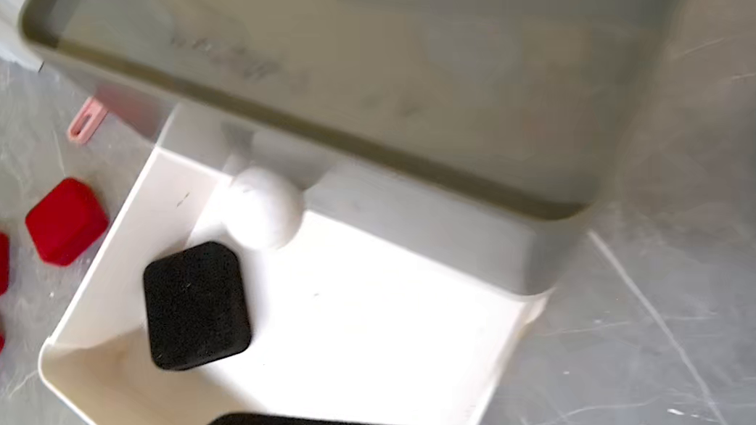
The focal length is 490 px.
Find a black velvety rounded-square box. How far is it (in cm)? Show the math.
Position in the image: (194, 289)
Opposite edges: (185, 249), (205, 363)
Size in the image = sqrt((205 - 185)**2 + (363 - 249)**2) = 116 px
Actual size ~ 6.1 cm
Distance = focal length * actual size / size in the image = 490 * 6.1 / 116 = 25.8 cm
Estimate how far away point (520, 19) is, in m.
0.13
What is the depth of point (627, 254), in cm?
30.0
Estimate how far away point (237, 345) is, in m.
0.26
